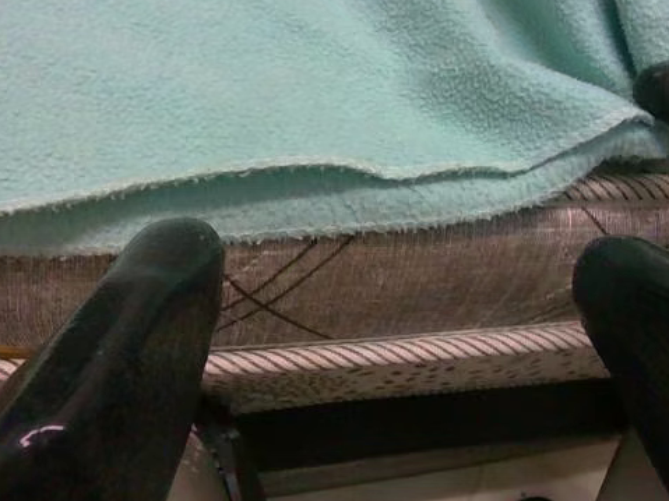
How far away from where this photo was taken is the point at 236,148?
0.530ft

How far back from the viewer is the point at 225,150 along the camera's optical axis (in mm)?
161

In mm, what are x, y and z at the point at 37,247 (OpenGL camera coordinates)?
(-75, 1, -147)

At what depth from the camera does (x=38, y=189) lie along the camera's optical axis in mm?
144

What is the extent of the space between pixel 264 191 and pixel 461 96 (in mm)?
75

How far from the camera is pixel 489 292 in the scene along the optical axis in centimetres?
20.6

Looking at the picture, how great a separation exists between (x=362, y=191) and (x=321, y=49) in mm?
58

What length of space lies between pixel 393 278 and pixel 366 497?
0.422m

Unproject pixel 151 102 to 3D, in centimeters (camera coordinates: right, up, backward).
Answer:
(-5.3, 4.3, -16.3)

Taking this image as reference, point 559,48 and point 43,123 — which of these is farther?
point 559,48

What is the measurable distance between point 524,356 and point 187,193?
6.60 inches

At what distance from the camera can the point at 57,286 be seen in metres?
0.161

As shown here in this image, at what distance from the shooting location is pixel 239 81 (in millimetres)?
174

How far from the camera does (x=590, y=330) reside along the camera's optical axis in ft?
0.319

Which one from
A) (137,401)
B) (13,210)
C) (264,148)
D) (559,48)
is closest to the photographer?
(137,401)

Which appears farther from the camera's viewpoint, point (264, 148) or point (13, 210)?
point (264, 148)

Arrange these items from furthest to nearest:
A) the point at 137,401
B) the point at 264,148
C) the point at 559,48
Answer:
1. the point at 559,48
2. the point at 264,148
3. the point at 137,401

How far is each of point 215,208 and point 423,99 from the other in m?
0.077

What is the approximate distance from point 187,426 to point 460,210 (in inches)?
4.23

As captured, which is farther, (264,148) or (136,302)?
(264,148)

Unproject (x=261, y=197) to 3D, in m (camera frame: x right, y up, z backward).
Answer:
(-0.020, 0.015, -0.159)

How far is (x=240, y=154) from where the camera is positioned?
161 millimetres

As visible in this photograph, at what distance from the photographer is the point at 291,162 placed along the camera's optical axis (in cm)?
15.6
